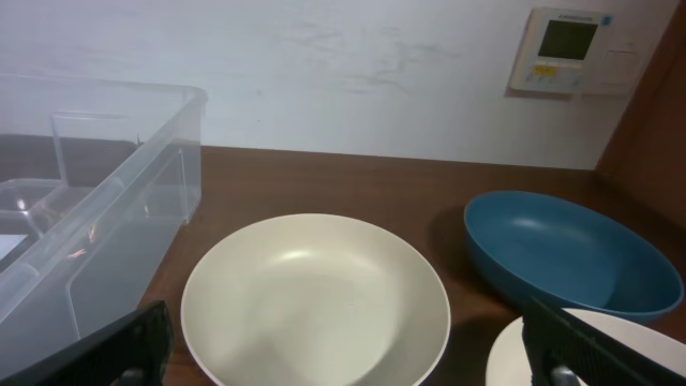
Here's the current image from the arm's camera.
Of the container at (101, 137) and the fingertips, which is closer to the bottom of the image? the fingertips
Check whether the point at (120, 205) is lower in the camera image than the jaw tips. no
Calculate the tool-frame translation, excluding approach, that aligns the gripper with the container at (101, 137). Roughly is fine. left 29 centimetres; down 4 centimetres
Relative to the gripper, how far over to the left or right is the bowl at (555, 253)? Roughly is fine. right 26 centimetres
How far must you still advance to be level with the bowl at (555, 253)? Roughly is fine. 28 centimetres
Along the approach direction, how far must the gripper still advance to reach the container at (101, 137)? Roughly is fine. 33 centimetres
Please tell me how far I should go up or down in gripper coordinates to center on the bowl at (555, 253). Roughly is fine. down 17 centimetres
